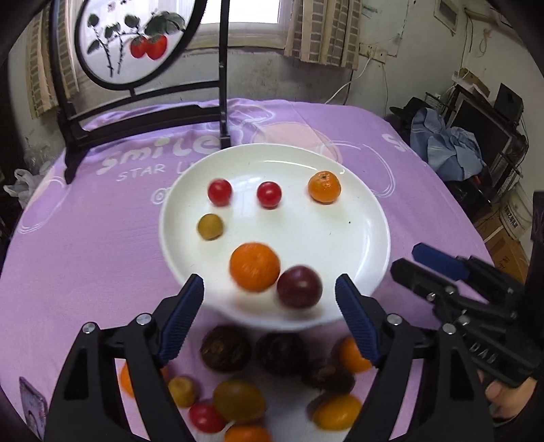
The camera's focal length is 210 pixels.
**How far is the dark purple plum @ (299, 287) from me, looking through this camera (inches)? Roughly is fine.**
About 6 inches

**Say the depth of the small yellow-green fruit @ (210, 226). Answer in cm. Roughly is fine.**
About 20 centimeters

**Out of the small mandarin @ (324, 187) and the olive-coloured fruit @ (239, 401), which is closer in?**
The olive-coloured fruit

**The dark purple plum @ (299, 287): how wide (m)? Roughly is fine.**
About 0.04 meters

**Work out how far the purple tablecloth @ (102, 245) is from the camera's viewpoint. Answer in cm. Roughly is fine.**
About 20 centimeters

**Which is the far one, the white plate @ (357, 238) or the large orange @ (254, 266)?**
The white plate

